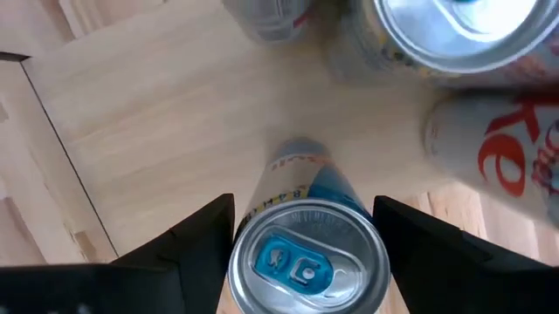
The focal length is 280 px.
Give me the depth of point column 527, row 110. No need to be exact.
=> Looks like 0.12m.
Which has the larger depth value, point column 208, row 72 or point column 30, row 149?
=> Point column 30, row 149, I'd say.
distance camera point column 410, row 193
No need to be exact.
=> Approximately 0.22m.
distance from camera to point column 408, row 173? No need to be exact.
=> Roughly 0.22m from the viewpoint.
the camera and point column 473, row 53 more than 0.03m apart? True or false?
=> True
